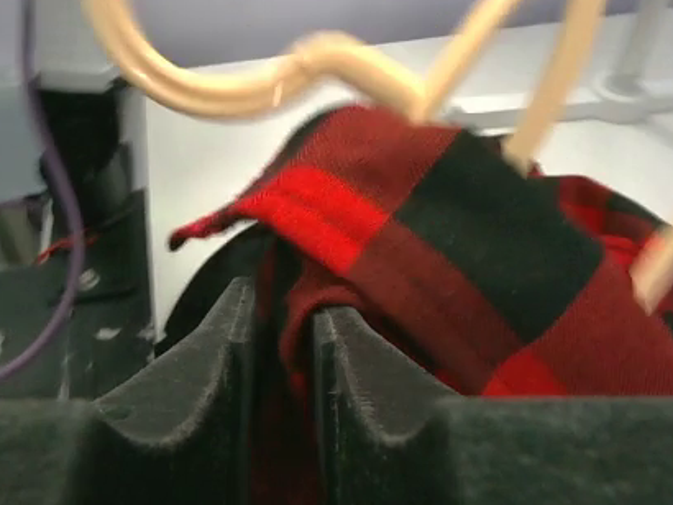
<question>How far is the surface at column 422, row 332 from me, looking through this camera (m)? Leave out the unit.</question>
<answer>0.147</answer>
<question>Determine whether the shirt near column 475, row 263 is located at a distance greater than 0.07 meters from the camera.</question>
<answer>yep</answer>
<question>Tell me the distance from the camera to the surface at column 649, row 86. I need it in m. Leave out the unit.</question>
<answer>0.677</answer>
